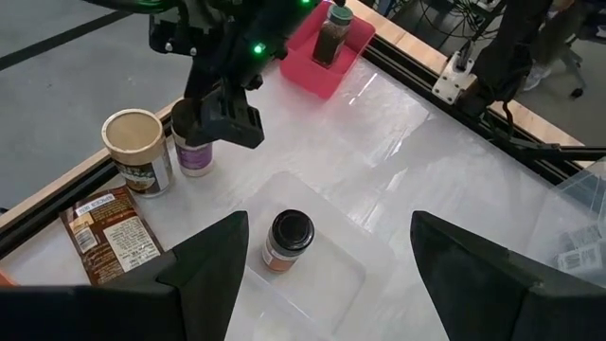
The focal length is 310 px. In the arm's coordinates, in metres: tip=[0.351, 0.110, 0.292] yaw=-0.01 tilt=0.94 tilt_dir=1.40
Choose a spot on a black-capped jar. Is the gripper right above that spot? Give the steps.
Black-capped jar: at (287, 240)
Where the gripper would land: (259, 326)
Error right in the picture ≈ 0.013 m
Error up in the picture ≈ 0.066 m
Picture right, in the arm's axes = (cos(yaw), sin(yaw)) = (cos(-0.01), sin(-0.01)) = (1.000, -0.010)
Picture up, in the arm's axes = (-sin(yaw), cos(yaw)) = (0.010, 1.000)
Move = error right × picture right + error up × picture up = 0.013 × (1.000, -0.010) + 0.066 × (0.010, 1.000) = (0.014, 0.066) m
Target = tip + move = (0.351, 0.110) + (0.014, 0.066) = (0.365, 0.176) m
Length of the move = √(0.014² + 0.066²) = 0.067 m
Lined up (within 0.02 m)? 0.067 ≥ 0.02, so no
